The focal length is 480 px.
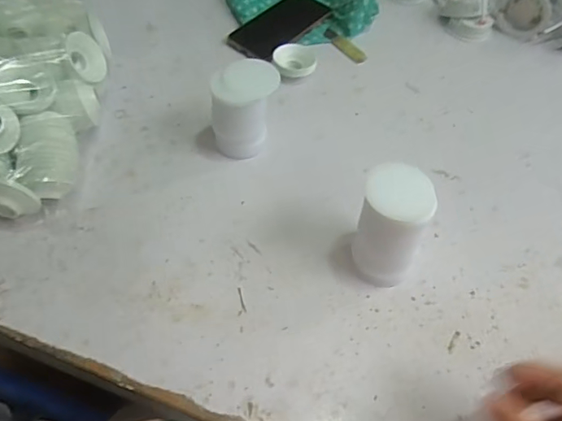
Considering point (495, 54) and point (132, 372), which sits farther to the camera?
point (495, 54)

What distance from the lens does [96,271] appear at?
457 millimetres

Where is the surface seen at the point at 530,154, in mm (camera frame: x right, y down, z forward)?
(305, -68, 583)

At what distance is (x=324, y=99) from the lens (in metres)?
0.623

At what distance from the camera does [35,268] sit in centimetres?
45.4

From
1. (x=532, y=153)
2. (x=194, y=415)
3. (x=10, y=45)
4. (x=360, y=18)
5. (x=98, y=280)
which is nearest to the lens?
(x=194, y=415)

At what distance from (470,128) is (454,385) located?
13.07 inches

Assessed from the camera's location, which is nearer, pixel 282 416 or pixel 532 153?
pixel 282 416

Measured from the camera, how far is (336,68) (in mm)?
658

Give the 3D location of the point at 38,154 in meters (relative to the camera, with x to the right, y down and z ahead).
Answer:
(-0.237, -0.055, 0.463)

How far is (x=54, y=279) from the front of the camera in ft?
1.472

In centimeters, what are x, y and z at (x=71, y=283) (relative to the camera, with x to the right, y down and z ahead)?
(-19.9, 6.9, 44.9)

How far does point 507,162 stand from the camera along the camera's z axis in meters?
0.575

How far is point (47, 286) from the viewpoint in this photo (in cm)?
44.4

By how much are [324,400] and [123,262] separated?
0.230 meters

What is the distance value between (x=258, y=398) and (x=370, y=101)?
40.0cm

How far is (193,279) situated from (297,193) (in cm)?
14.9

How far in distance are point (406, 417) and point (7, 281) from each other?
380 mm

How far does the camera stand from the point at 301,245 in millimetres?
489

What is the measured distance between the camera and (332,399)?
1.307ft

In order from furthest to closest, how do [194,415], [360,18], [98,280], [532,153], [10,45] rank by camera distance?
[360,18], [532,153], [10,45], [98,280], [194,415]

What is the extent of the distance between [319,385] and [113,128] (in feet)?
1.237

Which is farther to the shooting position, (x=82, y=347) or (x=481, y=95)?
(x=481, y=95)
